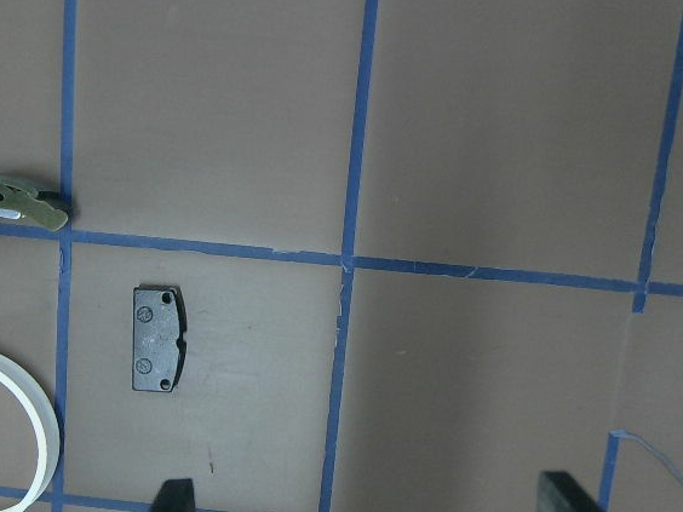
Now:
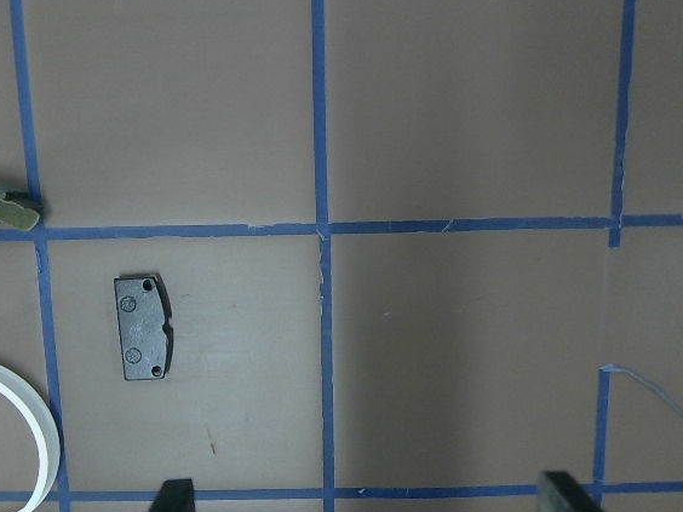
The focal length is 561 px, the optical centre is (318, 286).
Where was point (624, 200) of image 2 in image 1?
[652, 266]
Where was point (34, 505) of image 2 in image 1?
[28, 502]
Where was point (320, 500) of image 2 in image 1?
out of view
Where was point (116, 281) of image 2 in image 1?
[136, 290]
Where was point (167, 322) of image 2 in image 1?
[181, 337]
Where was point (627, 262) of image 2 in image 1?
[649, 328]
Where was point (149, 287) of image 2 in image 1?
[168, 300]
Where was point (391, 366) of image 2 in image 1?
[400, 405]
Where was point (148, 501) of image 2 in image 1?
[140, 511]
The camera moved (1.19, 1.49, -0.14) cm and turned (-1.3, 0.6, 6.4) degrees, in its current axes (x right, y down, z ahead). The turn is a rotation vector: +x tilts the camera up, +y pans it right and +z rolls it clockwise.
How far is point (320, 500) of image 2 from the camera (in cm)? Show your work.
Match in image 1: out of view, so can't triangulate
Depth ≈ 50.7 cm
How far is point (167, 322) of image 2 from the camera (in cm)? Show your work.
Match in image 1: (181, 337)
Lens distortion: small
With the camera's turn undone = (181, 337) rotated by (1.3, -0.6, -6.4) degrees = (181, 340)
Shift in y = 340 - 322 = 18 px
Pixels from centre = 340 - 286 = 54 px
Depth = (focal length × move down - pixels from centre × move ahead) / shift = (561 × 1.49 - 54 × (-0.14)) / 18 = (835.89 - (-7.56)) / 18 = 843.45 / 18 = 46.9 cm
